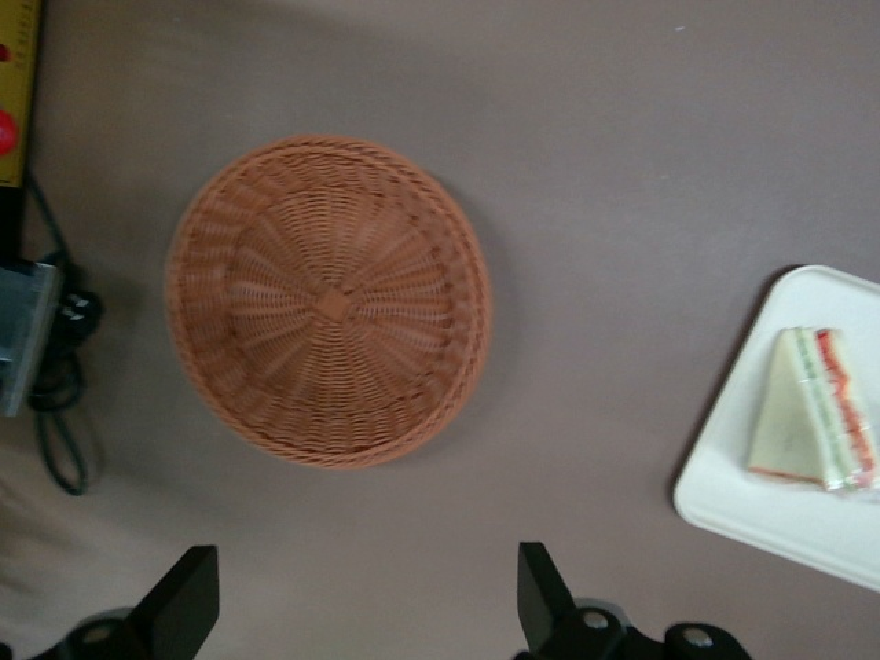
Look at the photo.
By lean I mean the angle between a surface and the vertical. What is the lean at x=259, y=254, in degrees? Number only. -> 85
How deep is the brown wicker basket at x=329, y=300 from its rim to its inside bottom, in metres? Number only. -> 0.045
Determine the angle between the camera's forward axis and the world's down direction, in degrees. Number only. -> 12
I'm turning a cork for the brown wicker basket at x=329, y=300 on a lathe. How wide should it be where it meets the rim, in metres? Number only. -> 0.273
